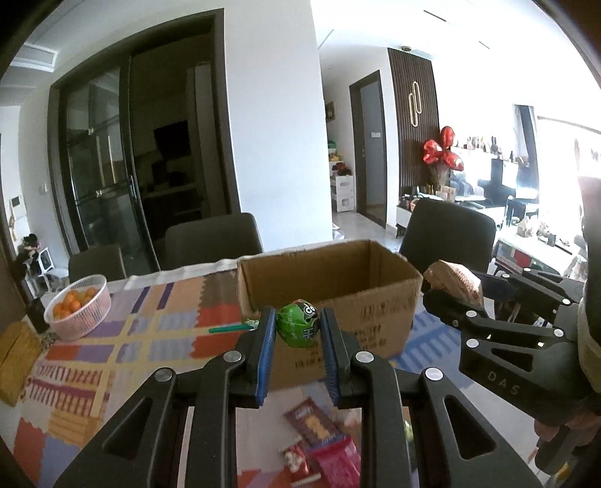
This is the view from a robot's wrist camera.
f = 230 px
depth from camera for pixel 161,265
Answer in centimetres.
162.0 centimetres.
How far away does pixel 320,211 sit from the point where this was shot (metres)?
1.536 metres.
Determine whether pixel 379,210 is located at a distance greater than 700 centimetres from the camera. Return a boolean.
False
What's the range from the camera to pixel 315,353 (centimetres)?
27.3 centimetres.
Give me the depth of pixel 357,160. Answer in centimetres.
334.3 centimetres.
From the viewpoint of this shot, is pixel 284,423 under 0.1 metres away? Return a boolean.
False
